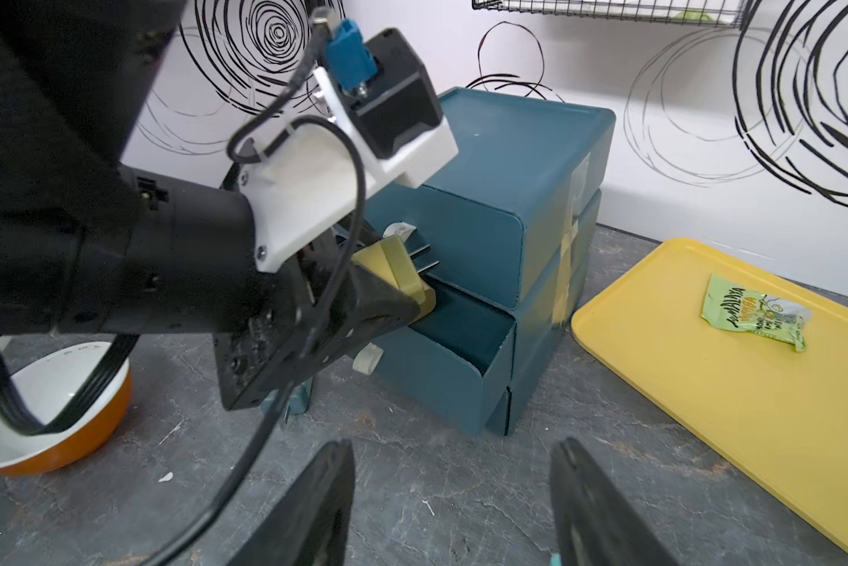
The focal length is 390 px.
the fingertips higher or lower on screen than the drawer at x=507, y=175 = Lower
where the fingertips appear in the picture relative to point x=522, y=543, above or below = Above
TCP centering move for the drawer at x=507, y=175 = Right by 3.8 centimetres, up by 0.4 centimetres
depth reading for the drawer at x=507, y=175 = 27.0 centimetres
